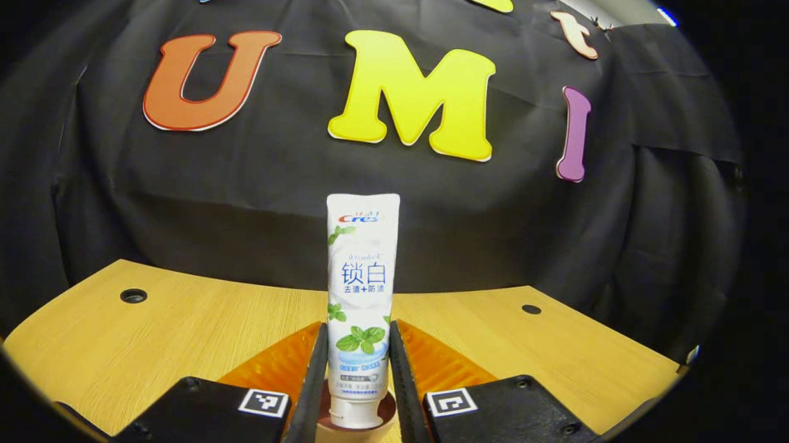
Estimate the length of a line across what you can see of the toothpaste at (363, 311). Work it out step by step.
Real size ≈ 2.9 cm
Edges: (327, 311), (391, 311)
Size in the image = 391 − 327 = 64 px
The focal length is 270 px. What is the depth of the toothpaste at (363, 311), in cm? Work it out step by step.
Depth = focal length × real size / size in the image = 270 × 2.9 / 64 = 12.2 cm
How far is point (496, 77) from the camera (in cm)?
49.4
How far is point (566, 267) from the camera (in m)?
0.595
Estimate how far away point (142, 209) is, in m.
0.410
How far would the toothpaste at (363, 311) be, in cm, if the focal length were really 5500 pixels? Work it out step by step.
Depth = focal length × real size / size in the image = 5500 × 2.9 / 64 = 249.2 cm
